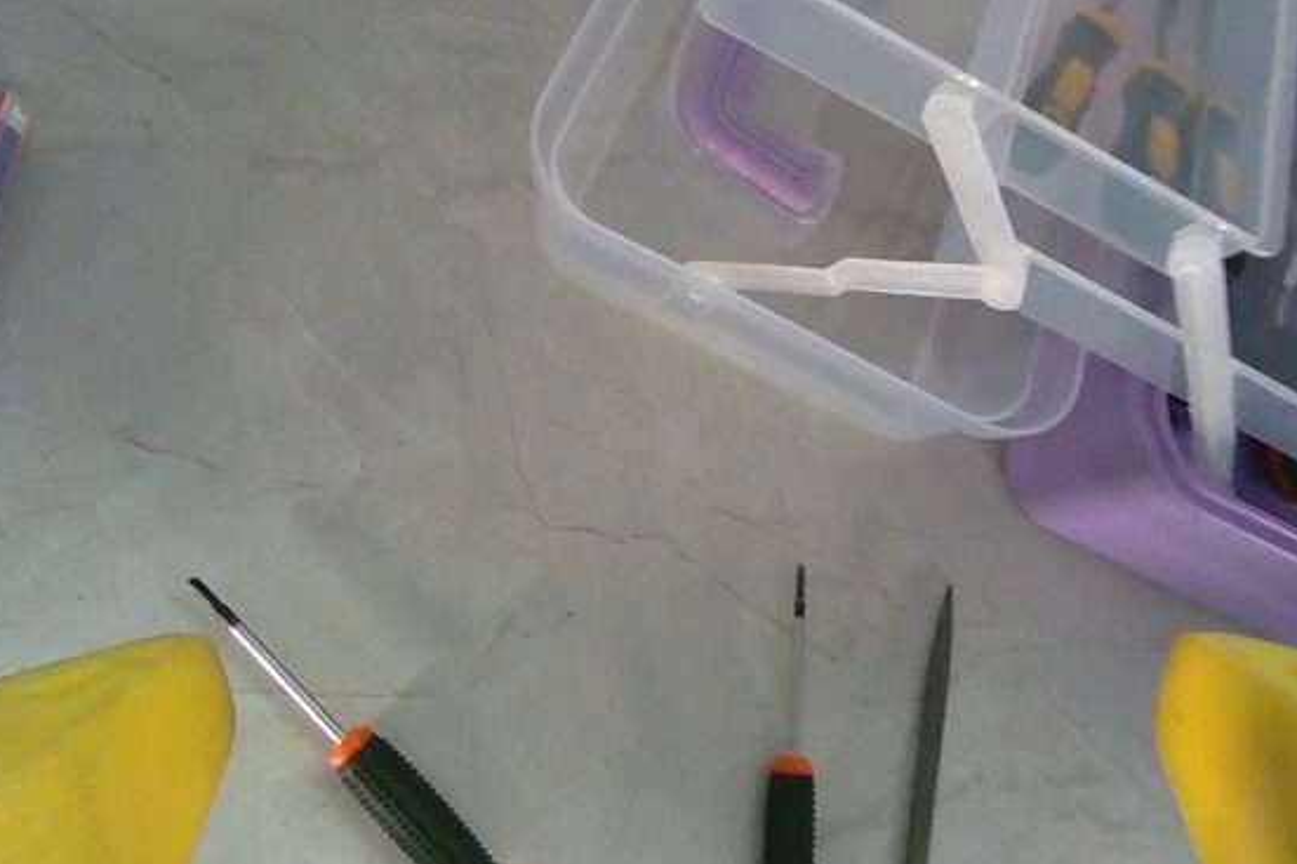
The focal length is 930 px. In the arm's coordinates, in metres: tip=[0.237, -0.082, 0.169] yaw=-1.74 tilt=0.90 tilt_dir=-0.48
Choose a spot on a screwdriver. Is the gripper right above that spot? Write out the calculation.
Screwdriver: at (408, 808)
Spot straight below the gripper: (469, 709)
Error right in the picture ≈ -0.013 m
Error up in the picture ≈ -0.021 m
Picture right, in the arm's axes = (cos(yaw), sin(yaw)) = (cos(-1.74), sin(-1.74)) = (-0.168, -0.986)
Picture up, in the arm's axes = (-sin(yaw), cos(yaw)) = (0.986, -0.168)
Move = error right × picture right + error up × picture up = -0.013 × (-0.168, -0.986) + (-0.021) × (0.986, -0.168) = (-0.019, 0.016) m
Goal = tip + move = (0.237, -0.082) + (-0.019, 0.016) = (0.218, -0.066) m
Length of the move = √((-0.019)² + 0.016²) = 0.025 m
Lined up (within 0.02 m)? 0.025 ≥ 0.02, so no
